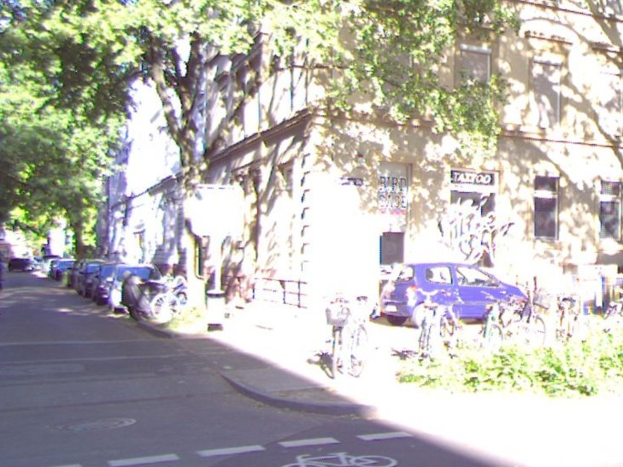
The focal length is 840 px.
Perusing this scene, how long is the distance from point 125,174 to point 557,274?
1647 inches

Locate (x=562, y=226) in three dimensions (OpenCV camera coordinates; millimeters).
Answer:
(7412, -206, 24164)

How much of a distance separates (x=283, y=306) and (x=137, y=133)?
105 ft

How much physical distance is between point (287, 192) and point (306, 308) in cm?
477

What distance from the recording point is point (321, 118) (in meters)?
21.8

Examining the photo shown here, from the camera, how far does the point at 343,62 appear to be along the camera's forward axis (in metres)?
18.3

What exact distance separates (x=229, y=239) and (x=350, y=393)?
19.9 meters

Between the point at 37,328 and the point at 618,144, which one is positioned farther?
the point at 618,144

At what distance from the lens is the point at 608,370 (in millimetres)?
10130

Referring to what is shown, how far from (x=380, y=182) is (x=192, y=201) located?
6215mm

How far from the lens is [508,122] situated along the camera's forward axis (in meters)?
23.6

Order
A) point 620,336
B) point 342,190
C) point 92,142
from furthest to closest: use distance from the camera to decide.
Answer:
point 92,142 > point 342,190 > point 620,336

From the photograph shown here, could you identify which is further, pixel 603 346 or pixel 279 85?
pixel 279 85

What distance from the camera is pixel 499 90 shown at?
23625 millimetres

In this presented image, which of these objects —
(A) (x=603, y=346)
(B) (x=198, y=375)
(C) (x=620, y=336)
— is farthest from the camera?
(B) (x=198, y=375)

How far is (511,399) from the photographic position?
31.1 ft

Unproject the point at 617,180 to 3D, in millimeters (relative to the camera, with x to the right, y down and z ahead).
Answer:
(9448, -1636, 24982)

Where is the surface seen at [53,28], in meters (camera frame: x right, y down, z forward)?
(-3.70, -2.93, 13.90)

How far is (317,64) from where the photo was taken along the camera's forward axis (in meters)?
19.5

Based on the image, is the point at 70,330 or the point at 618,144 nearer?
the point at 70,330

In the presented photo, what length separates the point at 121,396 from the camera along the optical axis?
11.1 meters

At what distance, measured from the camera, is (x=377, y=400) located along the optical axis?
31.9ft

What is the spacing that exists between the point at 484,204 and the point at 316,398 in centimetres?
2015
